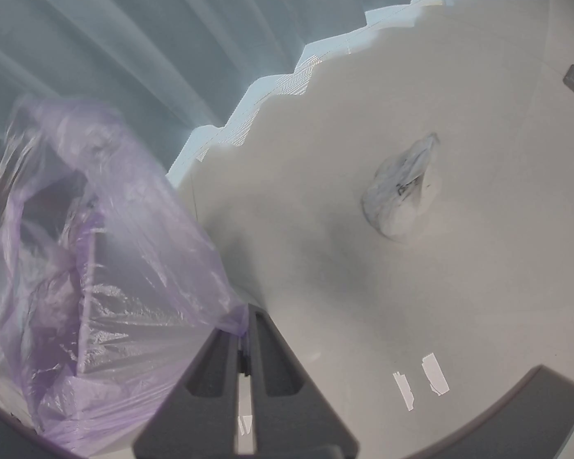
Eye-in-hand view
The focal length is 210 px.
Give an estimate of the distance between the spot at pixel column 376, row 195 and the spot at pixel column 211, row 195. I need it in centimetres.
31.4 centimetres
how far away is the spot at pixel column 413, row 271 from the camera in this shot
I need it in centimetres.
23.3 centimetres
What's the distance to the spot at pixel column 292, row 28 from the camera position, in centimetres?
36.8 centimetres
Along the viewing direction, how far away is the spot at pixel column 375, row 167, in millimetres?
295 millimetres
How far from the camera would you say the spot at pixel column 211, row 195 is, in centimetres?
41.5 centimetres
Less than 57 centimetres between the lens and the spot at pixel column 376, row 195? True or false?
true
